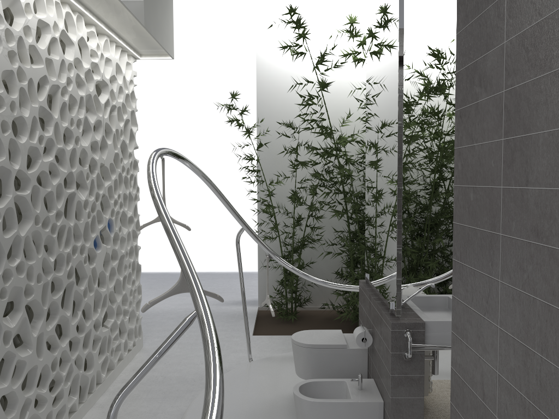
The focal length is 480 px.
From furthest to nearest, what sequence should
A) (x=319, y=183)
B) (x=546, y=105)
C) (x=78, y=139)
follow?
1. (x=319, y=183)
2. (x=78, y=139)
3. (x=546, y=105)

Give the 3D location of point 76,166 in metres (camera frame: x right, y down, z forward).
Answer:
(-1.54, -0.33, 3.66)

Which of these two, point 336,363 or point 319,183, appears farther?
point 319,183

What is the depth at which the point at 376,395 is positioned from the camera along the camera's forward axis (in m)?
3.09

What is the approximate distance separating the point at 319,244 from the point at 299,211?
0.54 metres

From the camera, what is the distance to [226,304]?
7.15 meters

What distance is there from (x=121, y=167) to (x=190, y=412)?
7.74ft

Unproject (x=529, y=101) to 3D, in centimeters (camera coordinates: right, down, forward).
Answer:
(62, -27, 121)

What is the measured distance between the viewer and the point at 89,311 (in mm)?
3917

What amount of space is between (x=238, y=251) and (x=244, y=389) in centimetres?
138

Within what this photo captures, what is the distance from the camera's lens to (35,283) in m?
3.04

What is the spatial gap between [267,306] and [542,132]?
586 centimetres

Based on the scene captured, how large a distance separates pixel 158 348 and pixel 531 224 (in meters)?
1.44

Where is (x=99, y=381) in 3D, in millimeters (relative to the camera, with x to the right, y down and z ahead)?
(-1535, 1465, 4118)

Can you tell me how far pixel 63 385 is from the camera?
134 inches

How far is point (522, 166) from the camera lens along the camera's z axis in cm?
124

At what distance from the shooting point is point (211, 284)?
335 inches

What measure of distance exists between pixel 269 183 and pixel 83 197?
3384 millimetres

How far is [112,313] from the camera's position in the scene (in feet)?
14.6

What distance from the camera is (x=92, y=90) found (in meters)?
3.96

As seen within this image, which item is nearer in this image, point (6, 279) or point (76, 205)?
point (6, 279)

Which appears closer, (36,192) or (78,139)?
(36,192)

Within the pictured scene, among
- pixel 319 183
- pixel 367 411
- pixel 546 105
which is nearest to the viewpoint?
pixel 546 105
